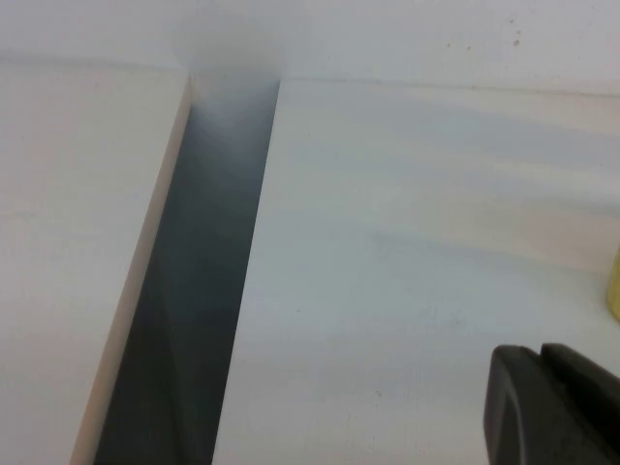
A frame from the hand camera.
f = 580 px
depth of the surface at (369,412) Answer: Maybe 298 millimeters.
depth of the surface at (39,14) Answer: Maybe 597 millimeters.
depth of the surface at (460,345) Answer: Maybe 333 millimeters.
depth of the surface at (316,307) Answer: Maybe 354 millimeters.
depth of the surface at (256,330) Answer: Maybe 338 millimeters.
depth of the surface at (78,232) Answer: Maybe 413 millimeters.
